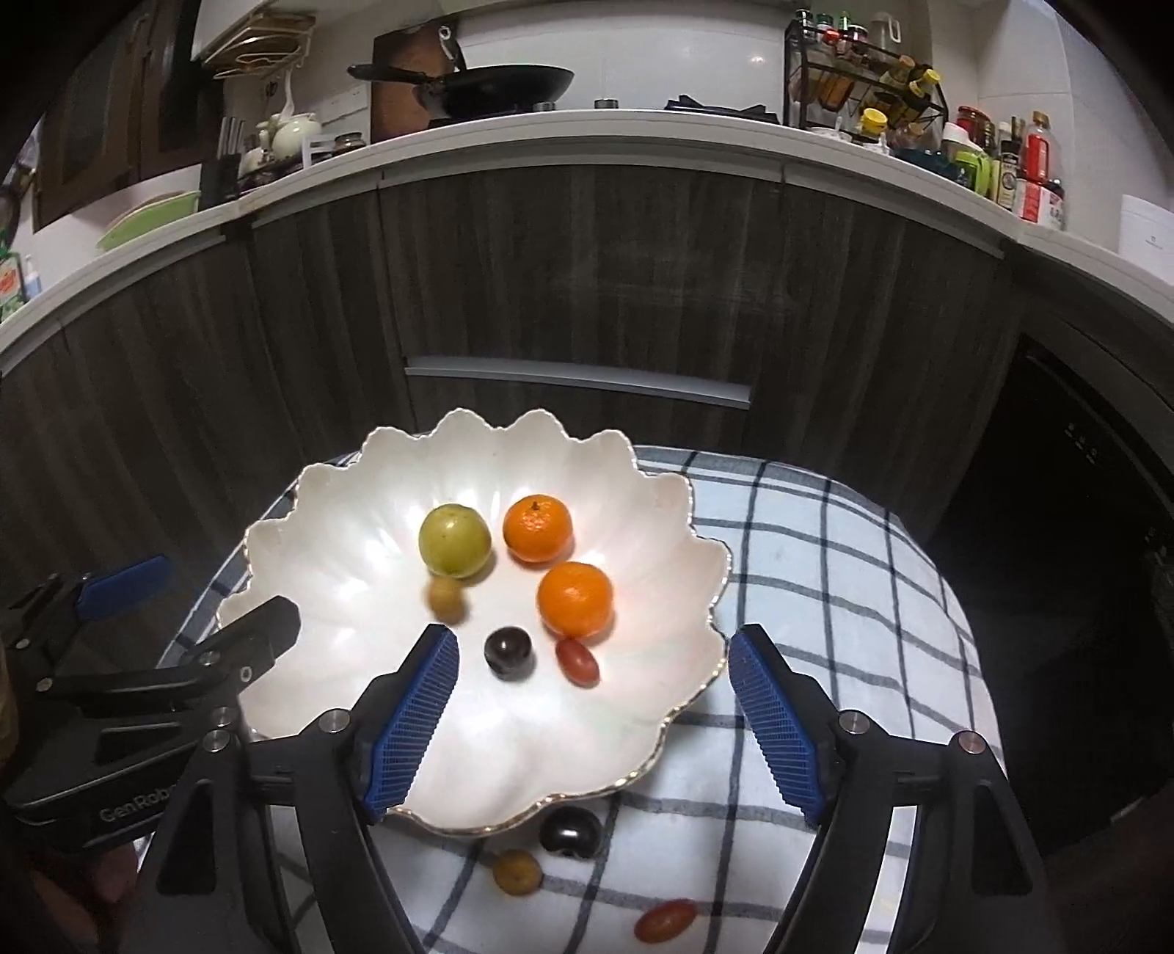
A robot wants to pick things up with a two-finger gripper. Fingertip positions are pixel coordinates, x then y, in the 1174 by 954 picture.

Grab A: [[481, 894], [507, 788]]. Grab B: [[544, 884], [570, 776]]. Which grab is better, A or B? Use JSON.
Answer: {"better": "B", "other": "misses"}

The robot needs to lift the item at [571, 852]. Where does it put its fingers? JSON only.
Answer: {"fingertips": [[523, 856], [619, 810]]}

